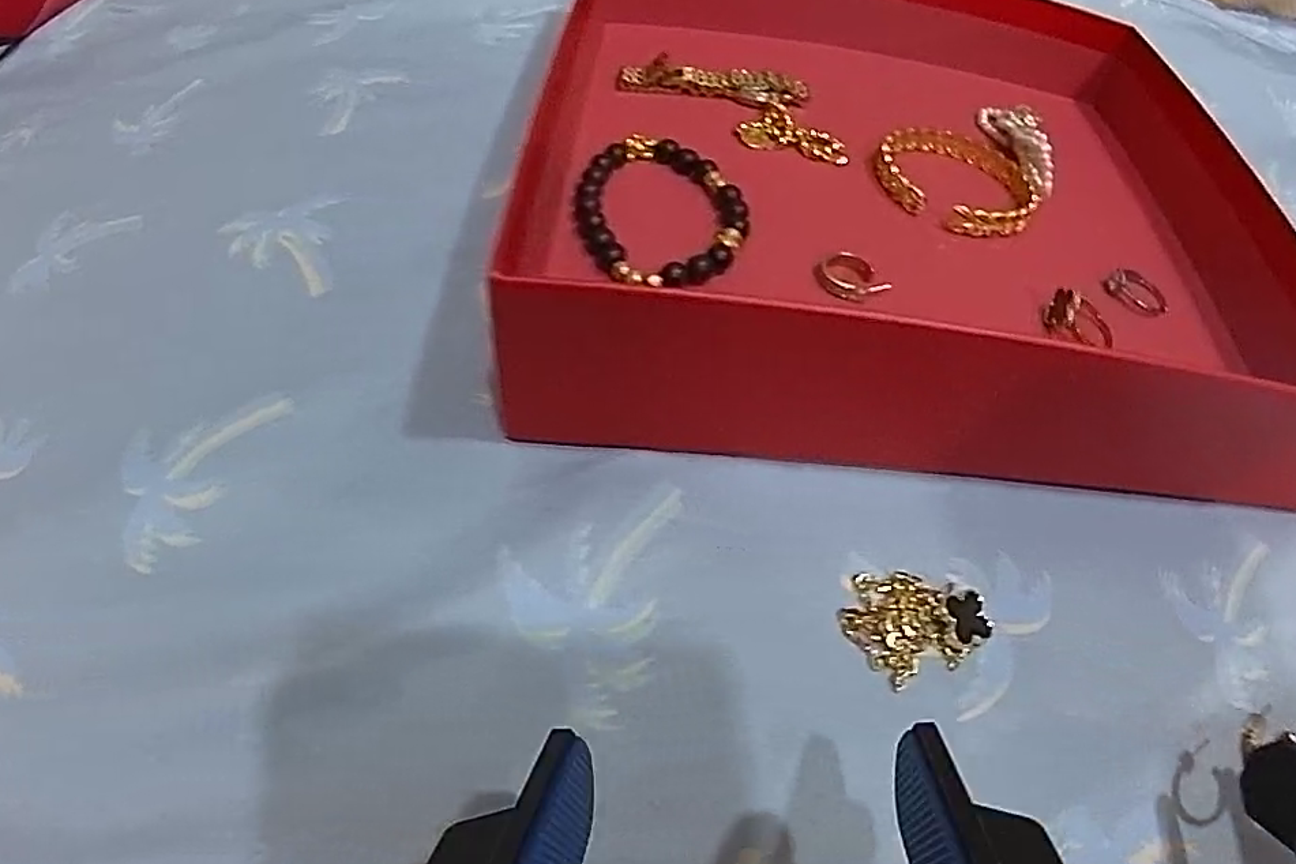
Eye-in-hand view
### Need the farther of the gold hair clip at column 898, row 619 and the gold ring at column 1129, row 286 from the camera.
The gold ring is deeper.

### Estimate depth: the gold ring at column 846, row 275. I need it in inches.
I'd say 9.5 in.

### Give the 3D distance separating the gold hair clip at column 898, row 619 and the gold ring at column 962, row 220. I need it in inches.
Approximately 6.0 in.

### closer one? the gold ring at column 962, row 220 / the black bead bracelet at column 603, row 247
The nearer one is the black bead bracelet.

